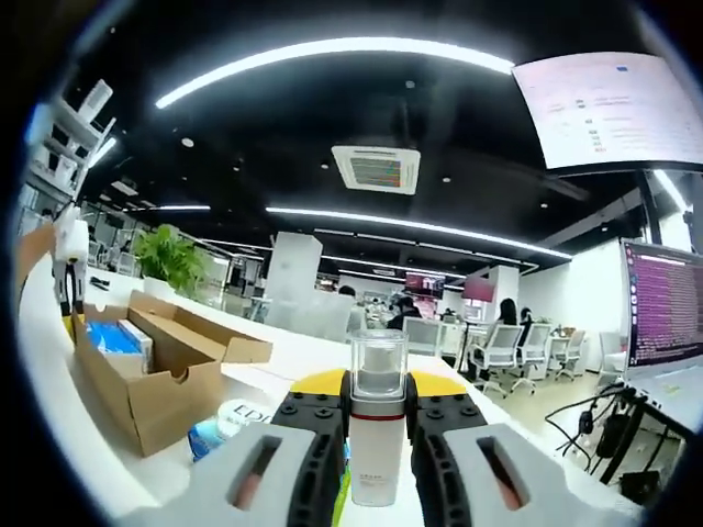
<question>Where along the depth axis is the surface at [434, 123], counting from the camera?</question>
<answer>The depth of the surface at [434, 123] is 1.878 m.</answer>
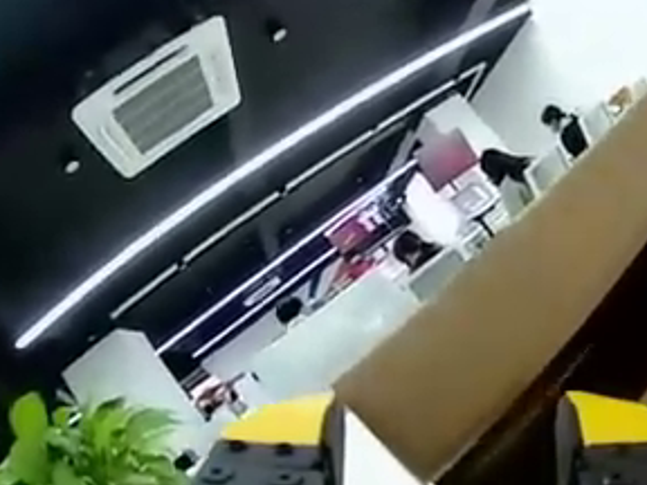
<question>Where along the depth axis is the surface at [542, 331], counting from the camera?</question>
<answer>The depth of the surface at [542, 331] is 0.123 m.</answer>
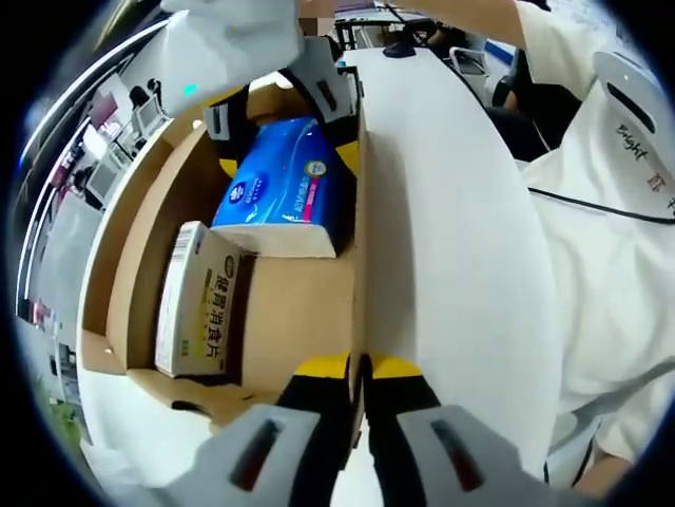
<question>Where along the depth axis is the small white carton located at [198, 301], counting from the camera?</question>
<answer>The depth of the small white carton located at [198, 301] is 0.143 m.</answer>
